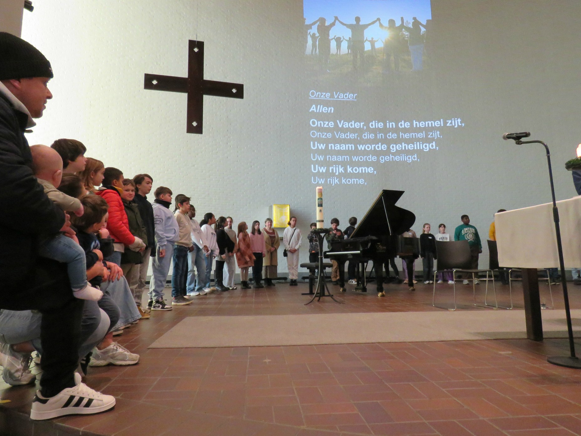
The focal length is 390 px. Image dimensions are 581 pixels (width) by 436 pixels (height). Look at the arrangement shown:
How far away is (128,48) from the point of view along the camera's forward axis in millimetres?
8415

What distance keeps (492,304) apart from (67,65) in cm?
891

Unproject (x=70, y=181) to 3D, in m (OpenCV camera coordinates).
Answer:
(-0.95, -0.16, 1.65)

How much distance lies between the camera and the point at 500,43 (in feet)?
30.8

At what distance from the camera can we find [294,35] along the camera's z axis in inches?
361

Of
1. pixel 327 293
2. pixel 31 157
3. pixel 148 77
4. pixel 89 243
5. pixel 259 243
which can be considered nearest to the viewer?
pixel 31 157

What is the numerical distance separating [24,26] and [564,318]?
1017cm

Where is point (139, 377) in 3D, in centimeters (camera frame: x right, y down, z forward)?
(-73, 77, 186)

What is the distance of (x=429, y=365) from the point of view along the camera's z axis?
6.63ft

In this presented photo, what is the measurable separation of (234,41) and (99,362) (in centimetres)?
844

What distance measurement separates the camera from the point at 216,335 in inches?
112

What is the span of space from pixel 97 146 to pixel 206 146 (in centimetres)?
224

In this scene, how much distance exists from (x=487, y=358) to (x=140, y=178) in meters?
3.30

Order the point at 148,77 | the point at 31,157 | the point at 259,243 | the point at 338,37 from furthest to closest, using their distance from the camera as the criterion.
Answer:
1. the point at 338,37
2. the point at 259,243
3. the point at 148,77
4. the point at 31,157

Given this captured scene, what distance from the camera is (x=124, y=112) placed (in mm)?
8297

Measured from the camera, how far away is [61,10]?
8.09m

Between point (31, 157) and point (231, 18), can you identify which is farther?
point (231, 18)

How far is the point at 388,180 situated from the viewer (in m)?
8.97

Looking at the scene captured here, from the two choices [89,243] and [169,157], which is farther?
[169,157]

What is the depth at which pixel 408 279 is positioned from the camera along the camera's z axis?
22.2ft

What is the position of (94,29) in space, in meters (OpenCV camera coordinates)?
(-4.21, -4.05, 8.25)

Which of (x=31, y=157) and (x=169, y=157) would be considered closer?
(x=31, y=157)

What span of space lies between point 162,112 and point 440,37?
6725mm
